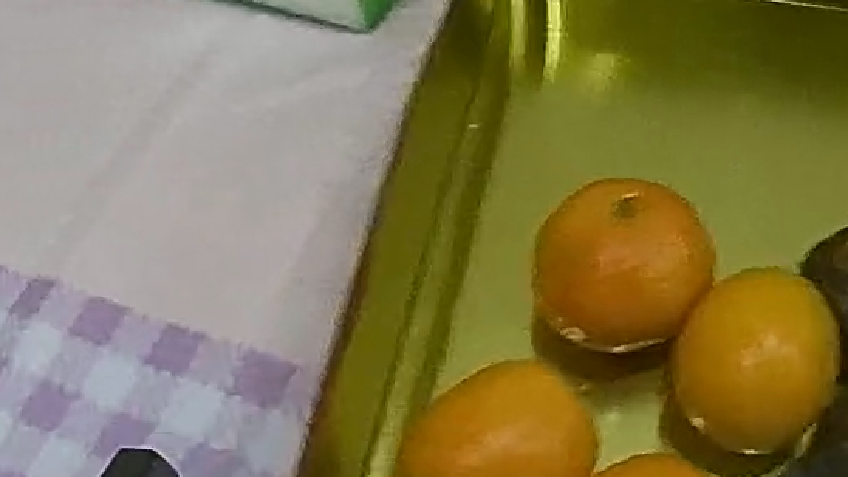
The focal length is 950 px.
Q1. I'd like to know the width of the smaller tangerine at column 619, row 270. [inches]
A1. Best guess: 1.6 inches.

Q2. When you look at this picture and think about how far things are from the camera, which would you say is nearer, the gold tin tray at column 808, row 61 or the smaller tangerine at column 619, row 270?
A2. The smaller tangerine.

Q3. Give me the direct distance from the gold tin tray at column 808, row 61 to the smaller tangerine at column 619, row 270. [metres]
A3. Somewhere around 0.121 metres.

